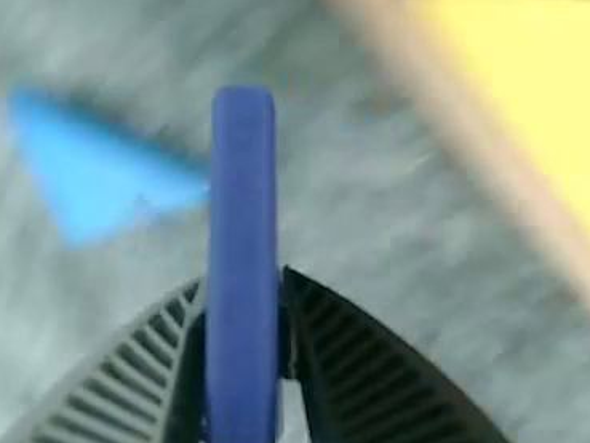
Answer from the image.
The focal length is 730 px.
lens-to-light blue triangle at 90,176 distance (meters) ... 0.15
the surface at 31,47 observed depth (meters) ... 0.15
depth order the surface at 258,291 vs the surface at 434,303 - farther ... surface at 434,303
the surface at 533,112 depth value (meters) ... 0.14
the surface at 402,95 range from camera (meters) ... 0.14
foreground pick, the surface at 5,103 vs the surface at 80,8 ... surface at 80,8
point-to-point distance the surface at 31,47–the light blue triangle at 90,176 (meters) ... 0.03
